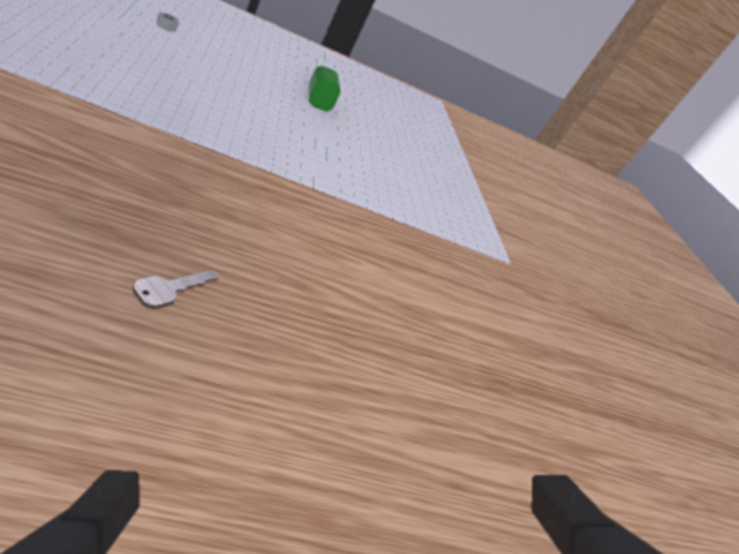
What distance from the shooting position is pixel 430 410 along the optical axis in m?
0.34

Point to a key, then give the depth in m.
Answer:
[166,290], 0.301 m

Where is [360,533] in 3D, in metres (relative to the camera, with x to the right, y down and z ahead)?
(-0.004, 0.112, 0.256)

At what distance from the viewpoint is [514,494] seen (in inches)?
12.54

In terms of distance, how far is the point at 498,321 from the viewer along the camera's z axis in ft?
1.46

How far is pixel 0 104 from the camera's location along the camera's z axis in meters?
0.35

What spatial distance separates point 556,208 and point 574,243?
7.5cm

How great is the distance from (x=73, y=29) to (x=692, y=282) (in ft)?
2.34

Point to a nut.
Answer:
(167, 21)

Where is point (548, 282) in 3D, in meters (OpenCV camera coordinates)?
(0.160, 0.005, 0.534)

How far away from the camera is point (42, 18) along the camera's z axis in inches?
18.26

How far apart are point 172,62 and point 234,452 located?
1.308ft

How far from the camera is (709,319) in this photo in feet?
2.13

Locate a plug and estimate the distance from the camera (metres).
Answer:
(323, 88), 0.575 metres

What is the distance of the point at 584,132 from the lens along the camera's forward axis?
157.7 centimetres

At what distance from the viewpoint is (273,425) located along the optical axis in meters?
0.28
